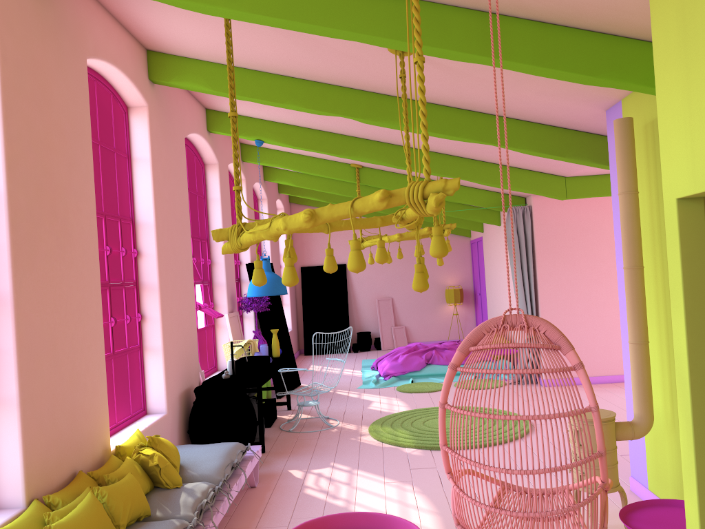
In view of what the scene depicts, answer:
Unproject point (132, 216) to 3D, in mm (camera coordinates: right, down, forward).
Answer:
(-2049, -511, 5687)

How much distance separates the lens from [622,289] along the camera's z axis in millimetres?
4856

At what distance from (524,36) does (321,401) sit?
673 cm

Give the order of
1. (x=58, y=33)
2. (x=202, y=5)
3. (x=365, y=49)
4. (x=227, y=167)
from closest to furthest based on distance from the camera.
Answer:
(x=202, y=5) → (x=58, y=33) → (x=365, y=49) → (x=227, y=167)

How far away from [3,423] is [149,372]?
2324 millimetres

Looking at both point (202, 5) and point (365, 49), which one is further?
point (365, 49)

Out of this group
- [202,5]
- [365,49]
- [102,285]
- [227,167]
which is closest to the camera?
[202,5]

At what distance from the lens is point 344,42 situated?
15.0ft

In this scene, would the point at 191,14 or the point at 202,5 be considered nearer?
the point at 202,5

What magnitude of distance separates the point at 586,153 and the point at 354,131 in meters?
2.89

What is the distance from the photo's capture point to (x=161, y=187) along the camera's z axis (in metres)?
5.92

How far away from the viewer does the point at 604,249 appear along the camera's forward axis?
30.4 feet

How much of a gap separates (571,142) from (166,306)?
4.10m

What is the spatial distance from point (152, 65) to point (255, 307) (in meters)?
3.64

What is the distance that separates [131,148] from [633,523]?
16.4 feet

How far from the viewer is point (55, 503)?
11.3ft

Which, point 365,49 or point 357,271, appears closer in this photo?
point 357,271

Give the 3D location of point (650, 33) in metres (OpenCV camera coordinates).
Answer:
(1.71, -1.37, 3.52)

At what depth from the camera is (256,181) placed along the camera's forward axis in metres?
11.0

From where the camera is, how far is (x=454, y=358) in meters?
3.21

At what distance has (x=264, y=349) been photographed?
8.40 m

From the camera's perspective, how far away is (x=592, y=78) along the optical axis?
3.63m

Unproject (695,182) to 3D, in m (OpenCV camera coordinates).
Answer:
(1.41, -0.37, 2.50)
